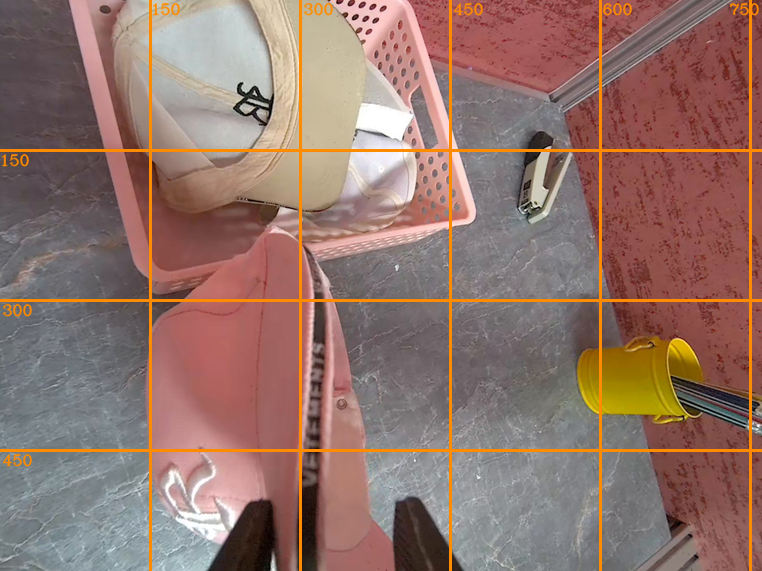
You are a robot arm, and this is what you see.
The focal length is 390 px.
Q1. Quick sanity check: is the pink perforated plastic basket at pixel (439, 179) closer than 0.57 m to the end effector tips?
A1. Yes

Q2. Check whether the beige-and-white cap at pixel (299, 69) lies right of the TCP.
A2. No

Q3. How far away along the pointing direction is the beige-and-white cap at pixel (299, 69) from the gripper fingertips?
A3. About 0.359 m

